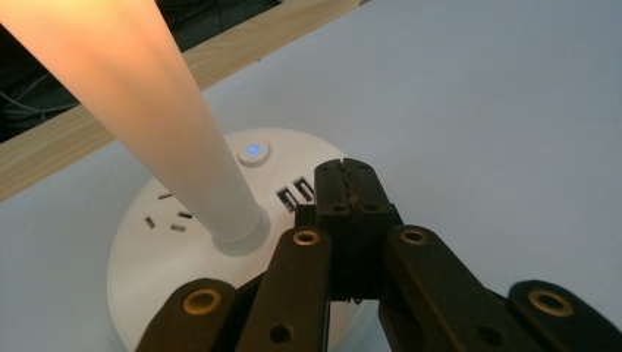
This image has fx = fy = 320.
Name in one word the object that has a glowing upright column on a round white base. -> Lamp
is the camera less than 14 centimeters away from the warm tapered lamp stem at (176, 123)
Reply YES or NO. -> YES
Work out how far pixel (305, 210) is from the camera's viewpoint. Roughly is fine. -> Roughly 9 centimeters
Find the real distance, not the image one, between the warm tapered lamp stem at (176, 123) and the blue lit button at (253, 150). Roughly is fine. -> Roughly 8 centimeters
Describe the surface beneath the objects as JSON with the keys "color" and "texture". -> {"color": "pale grey", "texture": "smooth"}
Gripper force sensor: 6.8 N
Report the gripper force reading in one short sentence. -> The gripper force reading is 6.8 N.
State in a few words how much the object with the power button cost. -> Can't tell from the photo.
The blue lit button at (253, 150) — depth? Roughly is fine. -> Roughly 15 centimeters
